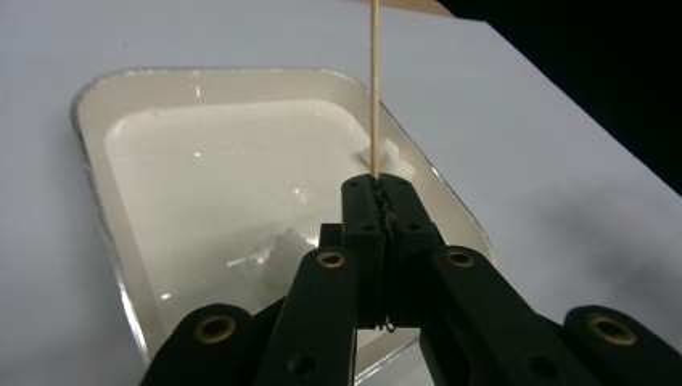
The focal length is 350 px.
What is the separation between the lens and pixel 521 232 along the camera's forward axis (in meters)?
0.217

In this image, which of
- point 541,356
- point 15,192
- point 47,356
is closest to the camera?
point 541,356

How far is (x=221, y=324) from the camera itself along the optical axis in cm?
6.0

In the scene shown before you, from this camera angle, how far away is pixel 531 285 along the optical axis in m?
0.191

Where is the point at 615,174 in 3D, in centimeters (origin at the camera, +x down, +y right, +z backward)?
(-1.8, 25.8, -32.6)

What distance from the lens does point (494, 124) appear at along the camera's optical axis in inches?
11.57

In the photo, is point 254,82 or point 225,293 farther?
point 254,82

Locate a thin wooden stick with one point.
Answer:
(373, 82)

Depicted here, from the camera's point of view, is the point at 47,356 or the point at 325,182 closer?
the point at 47,356

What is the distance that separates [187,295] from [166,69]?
0.102 metres

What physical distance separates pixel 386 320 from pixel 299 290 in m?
0.030

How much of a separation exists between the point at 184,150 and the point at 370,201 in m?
0.103

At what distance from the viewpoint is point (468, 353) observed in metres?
0.056

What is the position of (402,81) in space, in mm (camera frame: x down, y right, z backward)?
(-90, 49, -279)

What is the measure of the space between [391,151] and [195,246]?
115 millimetres

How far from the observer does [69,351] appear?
0.329 ft

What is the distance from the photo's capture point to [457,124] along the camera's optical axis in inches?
10.63

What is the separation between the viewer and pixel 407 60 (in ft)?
1.009
